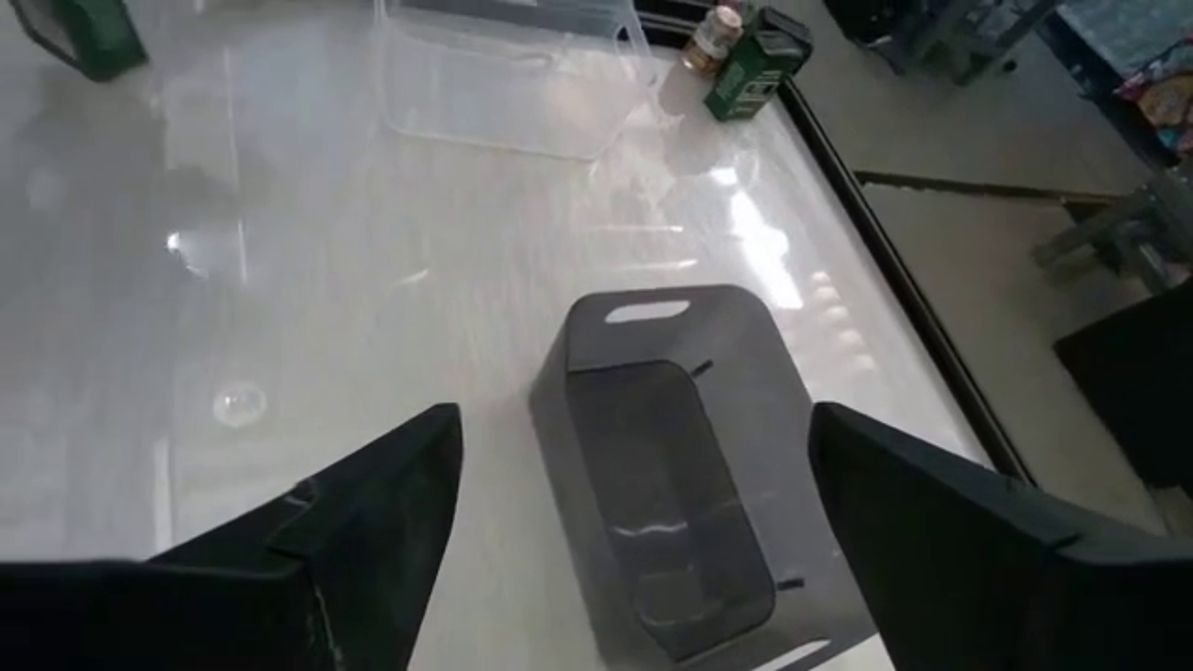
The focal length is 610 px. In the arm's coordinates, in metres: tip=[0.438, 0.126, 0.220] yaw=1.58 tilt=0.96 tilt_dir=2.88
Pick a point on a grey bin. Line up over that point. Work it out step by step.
Grey bin: pixel (668, 394)
Going straight down, the gripper lands at: (443, 601)
Error right in the image ≈ 0.132 m
Error up in the image ≈ 0.136 m
Image right, in the arm's axes = (cos(yaw), sin(yaw)) = (cos(1.58), sin(1.58)) = (-0.009, 1.000)
Image up, in the arm's axes = (-sin(yaw), cos(yaw)) = (-1.000, -0.009)
Move = error right * image right + error up * image up = 0.132 * (-0.009, 1.000) + 0.136 * (-1.000, -0.009) = (-0.137, 0.131) m
Target = tip + move = (0.438, 0.126) + (-0.137, 0.131) = (0.301, 0.257) m
Length of the move = sqrt((-0.137)^2 + 0.131^2) = 0.190 m
Lined up to begin with (within 0.02 m)? 0.190 >= 0.02, so no
